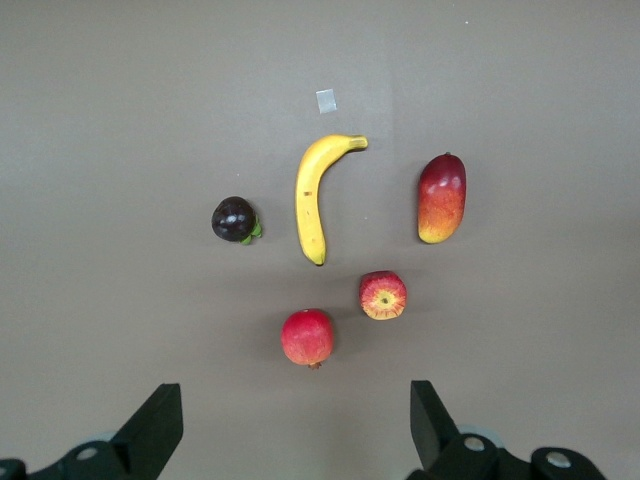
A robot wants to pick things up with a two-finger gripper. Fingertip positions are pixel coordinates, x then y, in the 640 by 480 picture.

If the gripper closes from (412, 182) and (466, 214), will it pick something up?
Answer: Yes

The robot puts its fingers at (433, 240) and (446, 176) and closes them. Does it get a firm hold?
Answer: No

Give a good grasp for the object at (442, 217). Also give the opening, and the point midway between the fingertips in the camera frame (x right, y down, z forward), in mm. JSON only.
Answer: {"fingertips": [[410, 199], [468, 198]], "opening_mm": 80, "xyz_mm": [161, -62, 534]}

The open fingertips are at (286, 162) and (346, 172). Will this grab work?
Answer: Yes

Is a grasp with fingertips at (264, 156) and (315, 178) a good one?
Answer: No

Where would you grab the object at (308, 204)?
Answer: [[288, 184], [326, 198]]

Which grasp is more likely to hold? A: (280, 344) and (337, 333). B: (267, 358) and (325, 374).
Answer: A

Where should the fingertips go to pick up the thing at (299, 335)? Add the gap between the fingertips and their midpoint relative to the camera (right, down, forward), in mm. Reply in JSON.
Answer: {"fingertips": [[277, 330], [338, 339]], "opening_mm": 90, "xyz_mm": [-23, 133, 567]}

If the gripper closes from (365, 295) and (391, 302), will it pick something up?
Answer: No

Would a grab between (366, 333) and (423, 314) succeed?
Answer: No

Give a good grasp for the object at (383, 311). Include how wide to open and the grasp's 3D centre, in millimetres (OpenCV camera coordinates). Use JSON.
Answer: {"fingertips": [[353, 303], [409, 281]], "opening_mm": 86, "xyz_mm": [83, 69, 553]}

